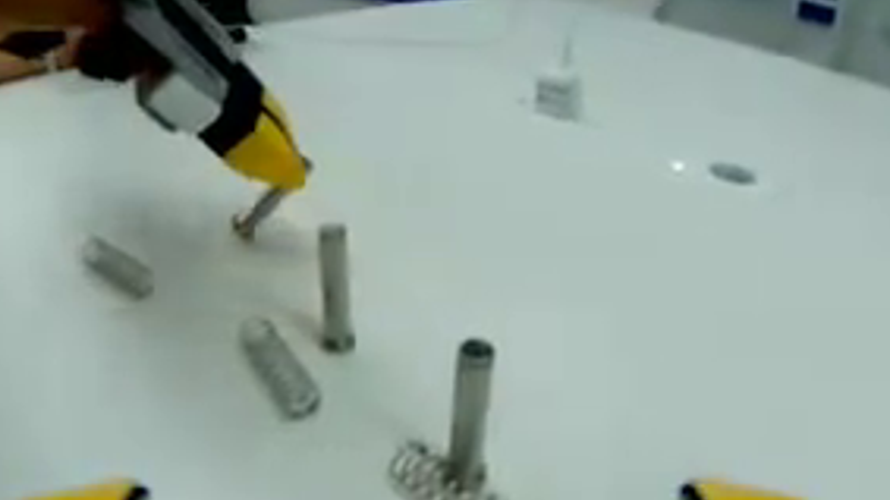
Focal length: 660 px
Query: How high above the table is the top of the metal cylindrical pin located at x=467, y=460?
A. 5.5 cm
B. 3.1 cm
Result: A
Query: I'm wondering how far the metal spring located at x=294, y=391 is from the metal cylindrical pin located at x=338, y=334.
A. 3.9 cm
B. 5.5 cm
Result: A
